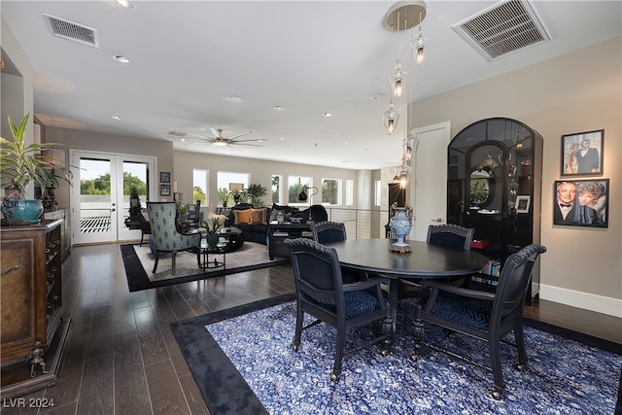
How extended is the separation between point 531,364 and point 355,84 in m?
3.42

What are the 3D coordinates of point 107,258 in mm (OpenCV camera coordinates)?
(-3884, 964, 5137)

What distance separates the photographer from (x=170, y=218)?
389 centimetres

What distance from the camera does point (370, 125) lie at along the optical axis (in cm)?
570

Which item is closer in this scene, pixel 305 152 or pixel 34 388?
pixel 34 388

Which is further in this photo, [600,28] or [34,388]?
[600,28]

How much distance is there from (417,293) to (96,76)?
465 centimetres

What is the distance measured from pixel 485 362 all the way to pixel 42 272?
3068 mm

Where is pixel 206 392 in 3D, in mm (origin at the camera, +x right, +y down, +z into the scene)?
(-629, 1112, 1622)

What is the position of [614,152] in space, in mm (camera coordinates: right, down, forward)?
(2998, -547, 2658)

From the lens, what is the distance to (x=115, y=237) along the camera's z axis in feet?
22.6

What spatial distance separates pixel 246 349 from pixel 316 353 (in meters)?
0.55

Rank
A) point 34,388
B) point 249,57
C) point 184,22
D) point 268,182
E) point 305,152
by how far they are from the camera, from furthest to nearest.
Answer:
point 268,182
point 305,152
point 249,57
point 184,22
point 34,388

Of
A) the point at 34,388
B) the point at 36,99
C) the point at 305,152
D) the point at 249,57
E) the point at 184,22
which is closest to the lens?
the point at 34,388

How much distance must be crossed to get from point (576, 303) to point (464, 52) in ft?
9.66

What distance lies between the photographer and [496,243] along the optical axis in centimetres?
319

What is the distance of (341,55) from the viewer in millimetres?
2922

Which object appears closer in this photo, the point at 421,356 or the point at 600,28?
the point at 421,356

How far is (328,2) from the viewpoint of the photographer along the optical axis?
2.13 meters

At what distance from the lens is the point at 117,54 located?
295 cm

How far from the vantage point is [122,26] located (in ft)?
8.11

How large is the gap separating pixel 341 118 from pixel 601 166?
3645 millimetres

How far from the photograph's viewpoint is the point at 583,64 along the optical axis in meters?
2.81
